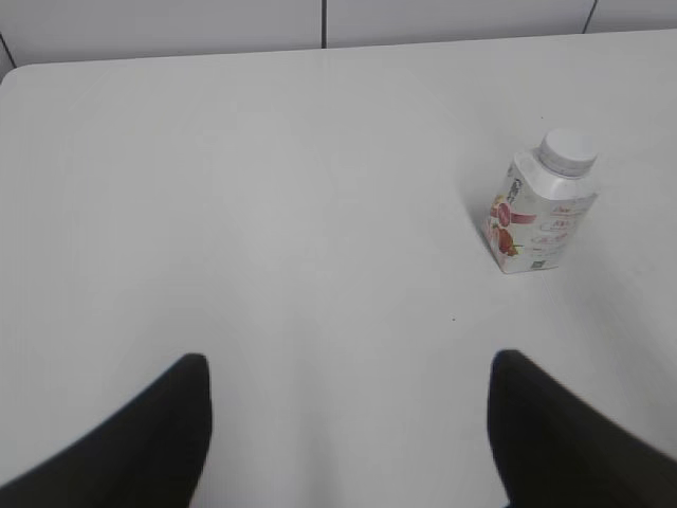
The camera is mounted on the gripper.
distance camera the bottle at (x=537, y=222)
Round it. 28 centimeters
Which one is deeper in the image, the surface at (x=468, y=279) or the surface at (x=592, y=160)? the surface at (x=468, y=279)
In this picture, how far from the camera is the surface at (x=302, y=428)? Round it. 26 centimeters
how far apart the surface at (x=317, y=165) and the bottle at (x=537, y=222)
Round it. 17 centimeters
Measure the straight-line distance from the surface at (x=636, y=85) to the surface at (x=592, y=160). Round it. 29 centimeters
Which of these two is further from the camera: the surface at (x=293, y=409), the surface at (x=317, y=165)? the surface at (x=317, y=165)
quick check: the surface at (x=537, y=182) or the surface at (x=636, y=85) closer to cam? the surface at (x=537, y=182)
